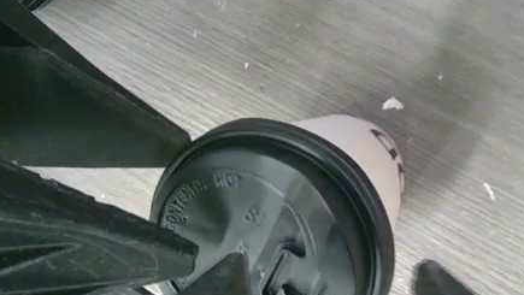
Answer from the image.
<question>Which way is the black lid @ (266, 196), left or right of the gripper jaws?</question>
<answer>Left</answer>
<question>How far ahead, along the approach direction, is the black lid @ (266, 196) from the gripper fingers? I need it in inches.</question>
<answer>Approximately 1.0 inches</answer>
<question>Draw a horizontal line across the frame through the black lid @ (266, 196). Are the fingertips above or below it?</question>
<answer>Below</answer>
